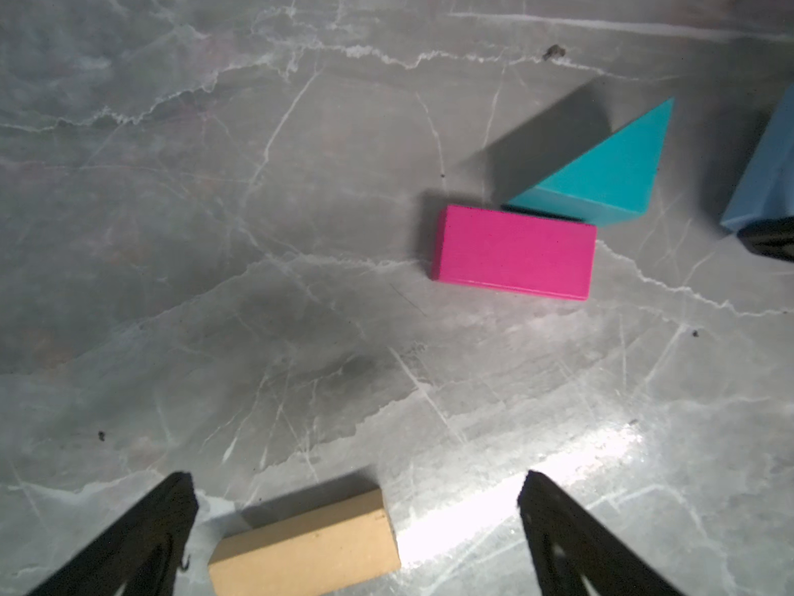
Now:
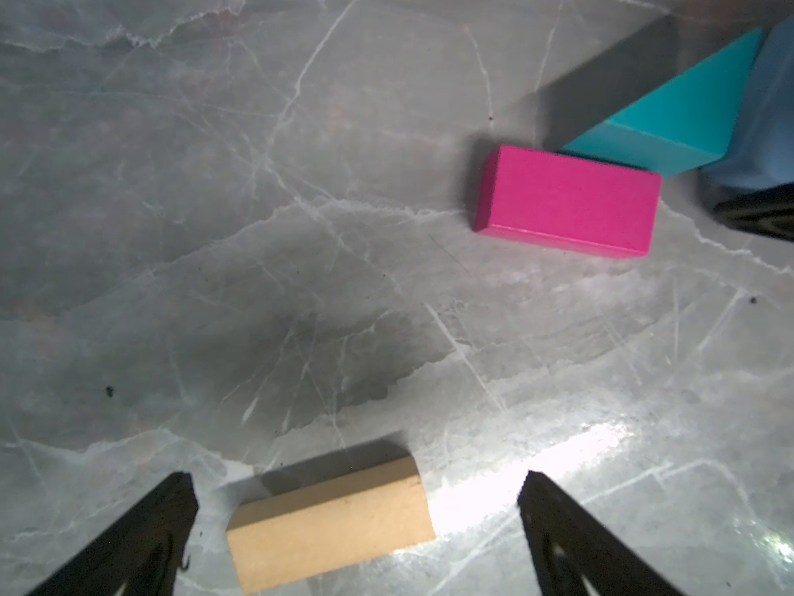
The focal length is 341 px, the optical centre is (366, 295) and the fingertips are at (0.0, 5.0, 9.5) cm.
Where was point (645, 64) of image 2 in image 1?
[583, 120]
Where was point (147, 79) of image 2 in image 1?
[131, 153]
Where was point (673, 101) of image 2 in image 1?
[596, 167]
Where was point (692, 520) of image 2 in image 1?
[648, 543]
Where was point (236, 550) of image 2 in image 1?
[217, 582]
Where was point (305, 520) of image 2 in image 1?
[279, 553]
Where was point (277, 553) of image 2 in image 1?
[255, 584]
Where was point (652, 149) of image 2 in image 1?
[583, 206]
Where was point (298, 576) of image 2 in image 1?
out of view
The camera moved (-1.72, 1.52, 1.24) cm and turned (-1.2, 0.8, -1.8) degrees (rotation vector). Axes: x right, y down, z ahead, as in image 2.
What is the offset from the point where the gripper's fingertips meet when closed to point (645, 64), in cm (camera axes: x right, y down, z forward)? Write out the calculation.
Match in image 1: (583, 120)
Lens distortion: small
Corrected for the turn = (583, 120) rotated by (1.2, -0.8, 1.8) degrees = (584, 119)
Shift in x = 584 - 645 = -61 px
Pixels from centre = 584 - 366 = 218 px
Depth = (focal length * move right - pixels from centre * move ahead) / shift = (341 * (-1.72) - 218 * 1.24) / (-61) = (-586.52 - 270.32) / (-61) = -856.84 / (-61) = 14.0 cm
Right of the camera ~ 11.5 cm
Down from the camera ~ -8.9 cm
Offset = (right, down, depth) - fingertips = (11.5, -8.9, 14.0) - (0.0, 5.0, 9.5) = (11.5, -13.9, 4.5) cm
Would closing now pinch that exact spot? no
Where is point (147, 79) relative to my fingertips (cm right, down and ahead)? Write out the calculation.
Match in image 1: (131, 153)
Lens distortion: small, but non-square pixels can throw off triangulation
Depth by eye ~ 13.7 cm
Right of the camera ~ -8.8 cm
Down from the camera ~ -8.1 cm
Offset = (right, down, depth) - fingertips = (-8.8, -8.1, 13.7) - (0.0, 5.0, 9.5) = (-8.8, -13.1, 4.2) cm
Would closing now pinch that exact spot? no
